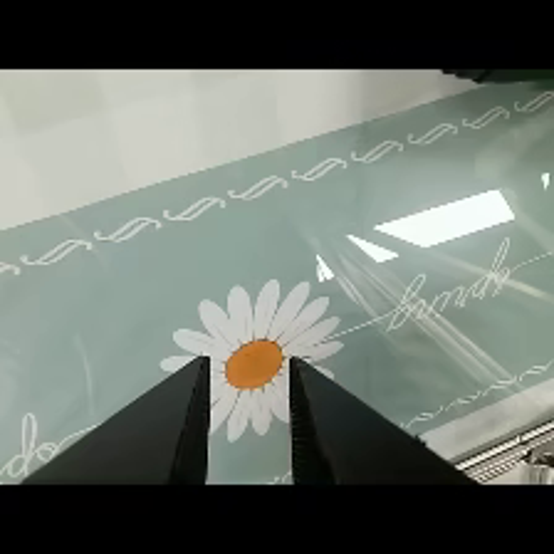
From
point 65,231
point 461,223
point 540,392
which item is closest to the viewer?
point 65,231

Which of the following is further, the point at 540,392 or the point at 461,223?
the point at 540,392

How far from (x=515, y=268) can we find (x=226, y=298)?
0.713 ft

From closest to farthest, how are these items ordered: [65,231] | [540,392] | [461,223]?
1. [65,231]
2. [461,223]
3. [540,392]

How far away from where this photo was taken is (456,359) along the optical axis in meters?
0.446

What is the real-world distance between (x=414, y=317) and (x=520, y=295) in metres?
0.093

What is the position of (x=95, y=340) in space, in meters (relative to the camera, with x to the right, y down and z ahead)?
(-0.088, 0.029, 0.320)

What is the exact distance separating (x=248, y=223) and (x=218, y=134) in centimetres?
5.3

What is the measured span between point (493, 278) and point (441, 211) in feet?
0.270

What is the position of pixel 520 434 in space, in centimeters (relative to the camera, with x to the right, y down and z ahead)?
(23.7, 13.3, 53.6)

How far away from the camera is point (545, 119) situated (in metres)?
0.362

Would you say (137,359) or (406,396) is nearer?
(137,359)

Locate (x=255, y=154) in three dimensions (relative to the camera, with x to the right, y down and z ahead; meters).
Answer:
(-0.001, -0.067, 0.302)

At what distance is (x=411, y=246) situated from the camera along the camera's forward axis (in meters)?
0.373

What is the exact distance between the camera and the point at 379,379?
0.425 metres

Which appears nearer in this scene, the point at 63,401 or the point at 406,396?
the point at 63,401

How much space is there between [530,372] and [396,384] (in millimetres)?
136

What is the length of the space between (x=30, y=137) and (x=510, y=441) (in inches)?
18.68

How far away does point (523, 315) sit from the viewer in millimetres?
451

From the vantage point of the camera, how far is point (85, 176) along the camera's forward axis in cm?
27.5

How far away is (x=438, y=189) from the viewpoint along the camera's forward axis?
35.8cm

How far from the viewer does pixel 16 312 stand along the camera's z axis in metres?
0.296

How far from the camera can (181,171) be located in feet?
0.957
